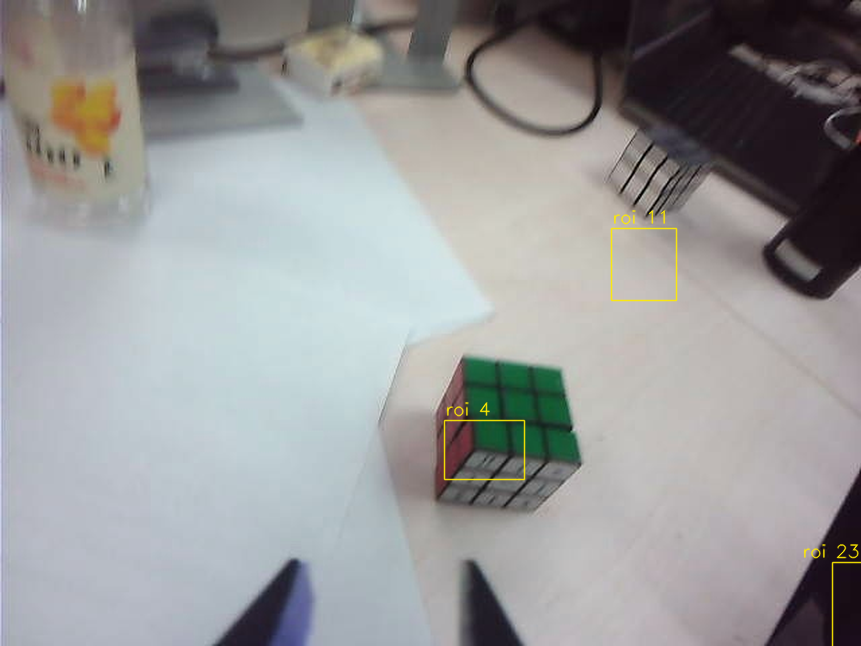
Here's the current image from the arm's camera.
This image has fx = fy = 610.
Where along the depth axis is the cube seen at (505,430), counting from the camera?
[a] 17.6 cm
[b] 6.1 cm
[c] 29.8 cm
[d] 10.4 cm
[c] 29.8 cm

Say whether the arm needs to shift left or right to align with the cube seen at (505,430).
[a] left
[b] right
[b] right

